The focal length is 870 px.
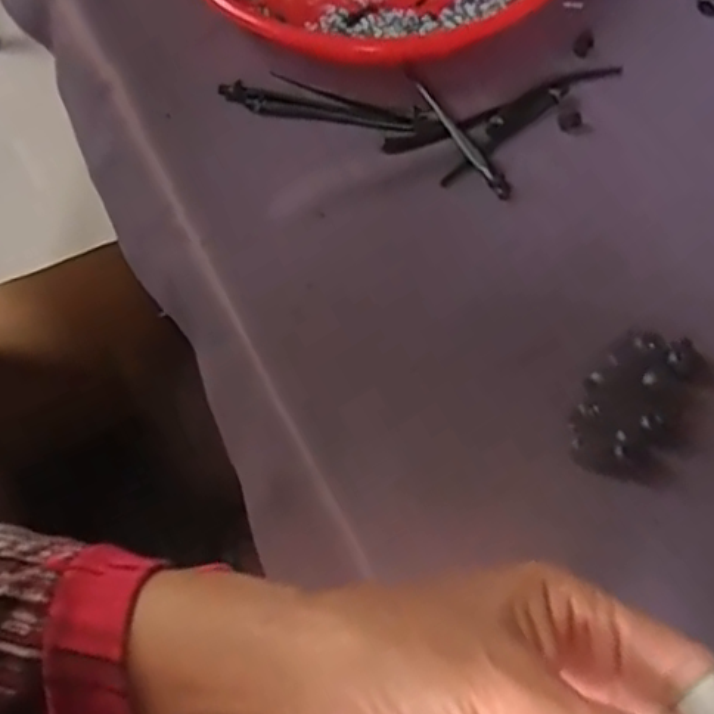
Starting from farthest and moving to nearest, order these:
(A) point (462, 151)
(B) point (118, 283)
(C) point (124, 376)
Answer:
(C) point (124, 376) → (B) point (118, 283) → (A) point (462, 151)

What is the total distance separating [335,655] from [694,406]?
23.6 centimetres

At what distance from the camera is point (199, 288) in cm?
47.5

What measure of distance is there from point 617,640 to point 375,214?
0.895ft

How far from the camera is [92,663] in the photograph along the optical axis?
0.26 m

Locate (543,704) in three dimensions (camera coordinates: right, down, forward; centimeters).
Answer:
(4.7, 8.8, 22.3)

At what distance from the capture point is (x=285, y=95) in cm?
50.6

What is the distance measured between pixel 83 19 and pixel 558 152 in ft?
1.06

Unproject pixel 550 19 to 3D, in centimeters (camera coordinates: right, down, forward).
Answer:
(11.7, -20.6, 54.3)

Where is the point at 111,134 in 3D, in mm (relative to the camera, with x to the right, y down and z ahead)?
(-151, -136, 524)

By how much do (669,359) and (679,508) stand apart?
71 mm

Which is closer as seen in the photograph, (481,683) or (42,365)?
(481,683)

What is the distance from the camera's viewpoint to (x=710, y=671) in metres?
0.24

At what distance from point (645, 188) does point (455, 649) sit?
33.3 cm

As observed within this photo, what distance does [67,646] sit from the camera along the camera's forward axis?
10.44 inches

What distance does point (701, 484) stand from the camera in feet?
1.27

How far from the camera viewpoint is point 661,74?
534 millimetres

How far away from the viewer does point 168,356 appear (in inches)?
33.93

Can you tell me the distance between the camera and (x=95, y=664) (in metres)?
0.26

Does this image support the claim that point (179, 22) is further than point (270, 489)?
Yes

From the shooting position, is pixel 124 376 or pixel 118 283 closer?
pixel 118 283

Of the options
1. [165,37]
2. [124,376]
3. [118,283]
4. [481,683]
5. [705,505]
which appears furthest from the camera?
[124,376]

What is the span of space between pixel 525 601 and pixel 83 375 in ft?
2.17
